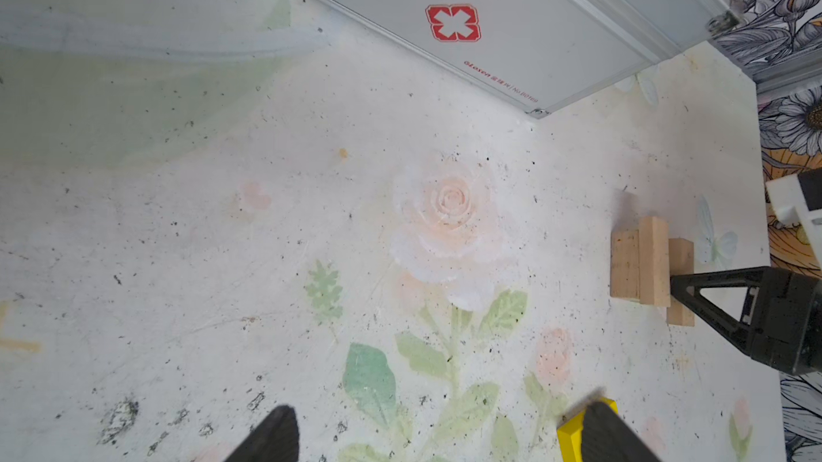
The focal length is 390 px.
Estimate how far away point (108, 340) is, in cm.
18.2
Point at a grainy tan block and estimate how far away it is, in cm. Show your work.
Position in the image: (624, 240)
Opposite edges: (624, 298), (626, 230)
Size in the image = sqrt((626 - 624)^2 + (298 - 230)^2) = 68 px
Actual size: about 6.1 cm
Distance from the camera = focal length * actual size / size in the image = 390 * 6.1 / 68 = 35.0 cm
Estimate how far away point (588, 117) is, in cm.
39.5
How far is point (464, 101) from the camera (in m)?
0.313
